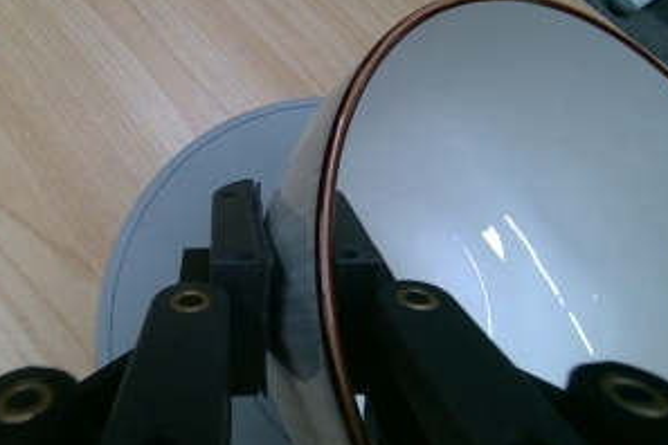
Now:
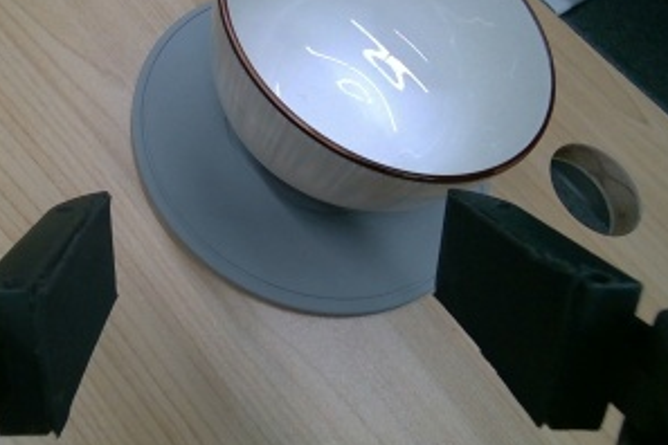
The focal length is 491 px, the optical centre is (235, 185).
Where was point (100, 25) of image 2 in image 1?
[61, 179]
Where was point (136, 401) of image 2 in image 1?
out of view
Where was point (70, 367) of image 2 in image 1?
on the gripper
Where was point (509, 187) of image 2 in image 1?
hidden
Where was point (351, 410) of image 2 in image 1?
out of view
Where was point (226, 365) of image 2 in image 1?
out of view
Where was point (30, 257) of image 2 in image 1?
on the gripper
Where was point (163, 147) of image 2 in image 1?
hidden
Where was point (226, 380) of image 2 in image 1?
out of view
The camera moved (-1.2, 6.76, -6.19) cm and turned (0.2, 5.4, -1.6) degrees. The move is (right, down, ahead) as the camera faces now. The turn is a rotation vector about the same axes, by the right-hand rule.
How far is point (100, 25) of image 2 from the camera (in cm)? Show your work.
Match in image 1: (61, 179)
Lens distortion: small
With the camera's turn undone = (61, 179) rotated by (-0.2, -5.4, 1.6) degrees = (7, 175)
Disparity in y = 175 - 25 = 150 px
Pixels from centre = 175 - 185 = -10 px
Depth = (focal length · move down - pixels from centre · move ahead) / disparity = (491 · 6.76 - (-10) · (-6.19)) / 150 = (3319.16 - 61.9) / 150 = 3257.26 / 150 = 21.7 cm
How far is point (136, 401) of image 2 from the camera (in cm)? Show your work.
Match in image 1: out of view, so can't triangulate
Depth by eye ≈ 15.7 cm
